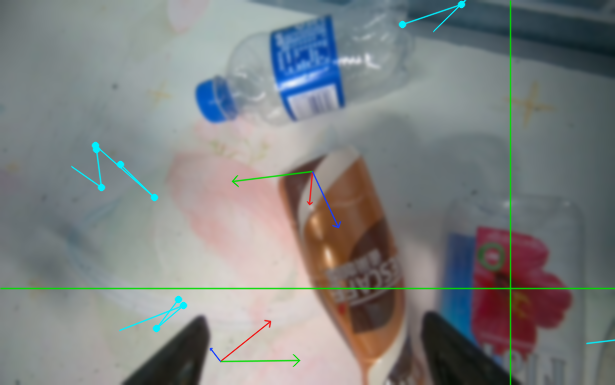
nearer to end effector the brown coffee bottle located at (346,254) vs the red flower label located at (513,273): The brown coffee bottle.
